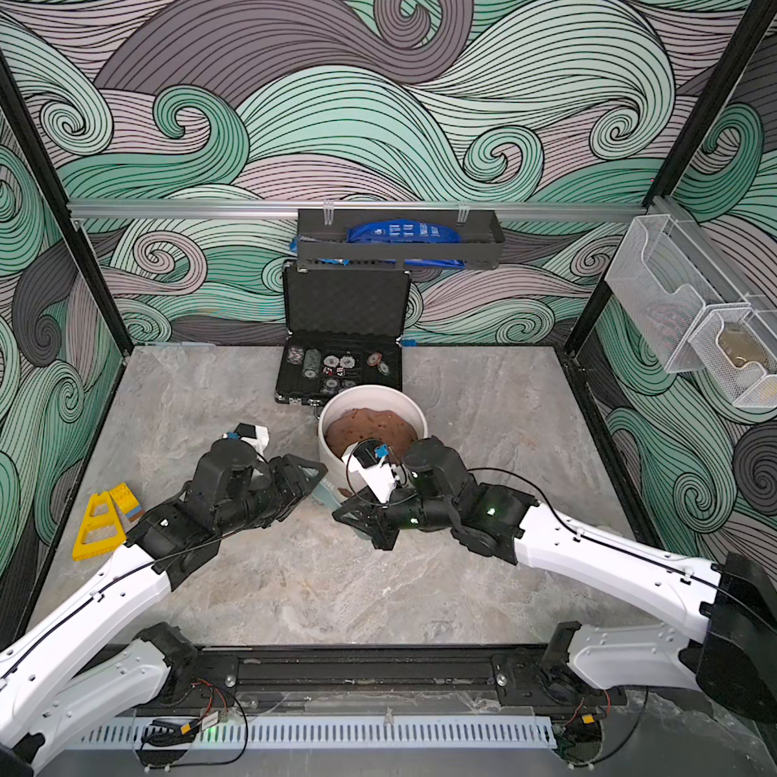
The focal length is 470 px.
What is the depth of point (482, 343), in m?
1.271
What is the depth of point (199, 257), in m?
1.080
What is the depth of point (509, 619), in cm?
81.4
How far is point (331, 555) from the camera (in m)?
0.883
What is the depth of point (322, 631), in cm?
79.7
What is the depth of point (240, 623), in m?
0.806
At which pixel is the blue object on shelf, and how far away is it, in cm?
(359, 233), 94.9 cm
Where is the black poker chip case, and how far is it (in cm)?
(345, 324), 117.9 cm
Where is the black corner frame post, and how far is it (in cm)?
(114, 325), 119.5 cm
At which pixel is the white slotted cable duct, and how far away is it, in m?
(324, 731), 0.710 m
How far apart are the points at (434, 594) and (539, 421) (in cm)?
48.5
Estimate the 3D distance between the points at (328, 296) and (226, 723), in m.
0.843
